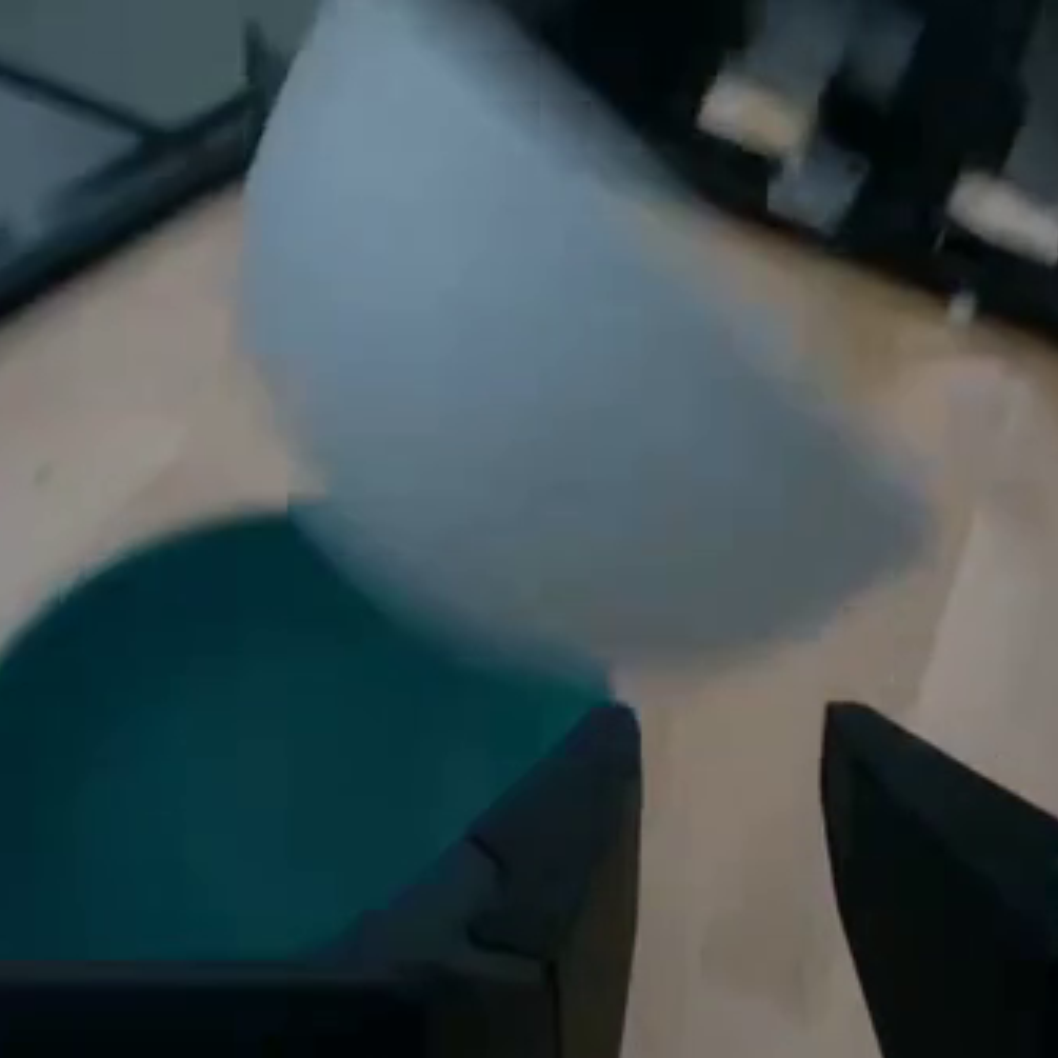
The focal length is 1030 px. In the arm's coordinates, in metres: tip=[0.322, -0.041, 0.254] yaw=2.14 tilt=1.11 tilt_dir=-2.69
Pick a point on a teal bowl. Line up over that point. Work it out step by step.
Teal bowl: pixel (235, 775)
Where the gripper would land: below the picture
Gap right in the picture: about -0.086 m
Gap up in the picture: about 0.083 m
Picture right, in the arm's axes = (cos(yaw), sin(yaw)) = (cos(2.14), sin(2.14)) = (-0.539, 0.842)
Picture up, in the arm's axes = (-sin(yaw), cos(yaw)) = (-0.842, -0.539)
Move = gap right * picture right + gap up * picture up = -0.086 * (-0.539, 0.842) + 0.083 * (-0.842, -0.539) = (-0.024, -0.117) m
New position = tip + move = (0.322, -0.041) + (-0.024, -0.117) = (0.298, -0.158) m
Length of the move = sqrt((-0.024)^2 + (-0.117)^2) = 0.119 m
Lined up to begin with (within 0.02 m)? 0.119 >= 0.02, so no
